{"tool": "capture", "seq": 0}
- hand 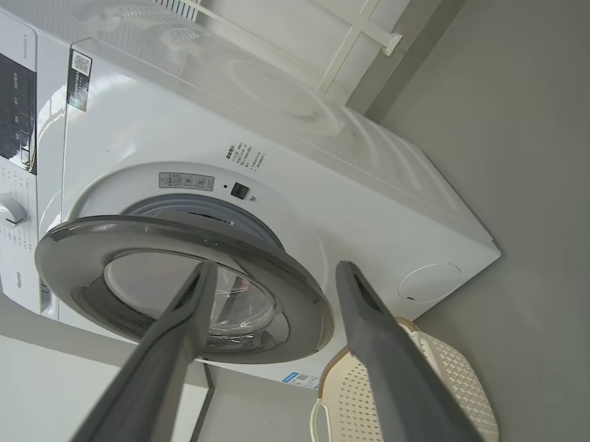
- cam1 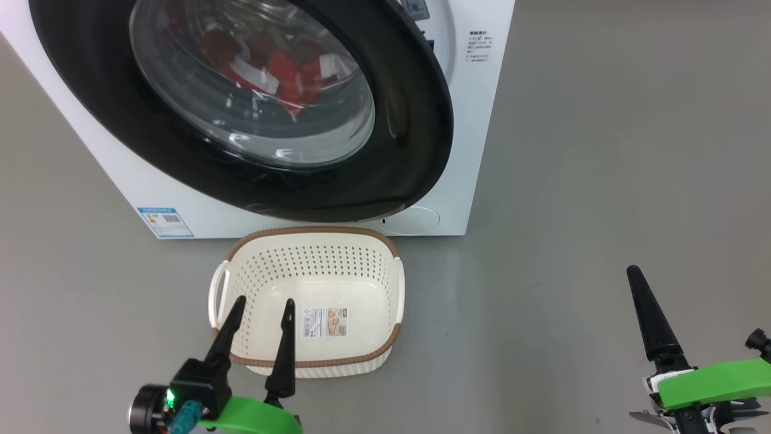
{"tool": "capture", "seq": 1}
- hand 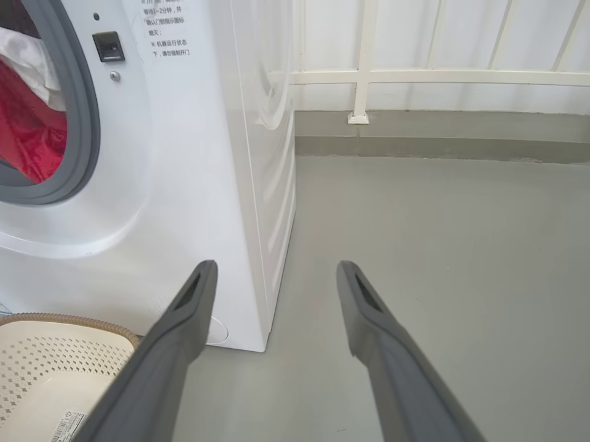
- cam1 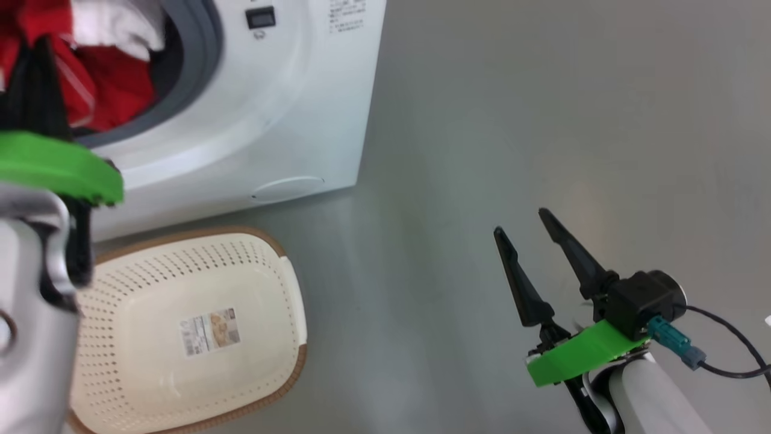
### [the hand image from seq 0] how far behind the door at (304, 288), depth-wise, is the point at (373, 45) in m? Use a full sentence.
Relative to the camera, the point at (373, 45) is deeper than the door at (304, 288) by 0.855 meters.

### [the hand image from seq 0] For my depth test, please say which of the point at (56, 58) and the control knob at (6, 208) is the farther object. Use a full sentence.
Checking the point at (56, 58) against the control knob at (6, 208), the farther from the camera turns out to be the control knob at (6, 208).

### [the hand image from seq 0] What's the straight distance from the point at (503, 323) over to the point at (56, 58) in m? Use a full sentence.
A straight line from the point at (503, 323) to the point at (56, 58) would be 0.745 meters long.

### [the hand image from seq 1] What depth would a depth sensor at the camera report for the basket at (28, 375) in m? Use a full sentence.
The depth of the basket at (28, 375) is 0.455 meters.

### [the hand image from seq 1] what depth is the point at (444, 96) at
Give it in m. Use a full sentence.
From the lens, the point at (444, 96) is about 1.229 meters away.

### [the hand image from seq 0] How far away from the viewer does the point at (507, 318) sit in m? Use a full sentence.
The point at (507, 318) sits 0.519 meters from the camera.

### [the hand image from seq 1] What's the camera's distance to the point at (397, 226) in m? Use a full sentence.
The distance between the lens and the point at (397, 226) is 0.810 meters.

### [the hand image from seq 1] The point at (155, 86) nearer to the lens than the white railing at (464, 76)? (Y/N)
Y.

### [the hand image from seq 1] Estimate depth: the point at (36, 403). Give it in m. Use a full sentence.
The point at (36, 403) has a depth from the camera of 0.446 meters.

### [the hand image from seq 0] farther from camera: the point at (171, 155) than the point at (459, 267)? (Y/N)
N.

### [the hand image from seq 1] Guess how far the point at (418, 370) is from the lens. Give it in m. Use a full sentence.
The point at (418, 370) lies at roughly 0.069 meters from the camera.

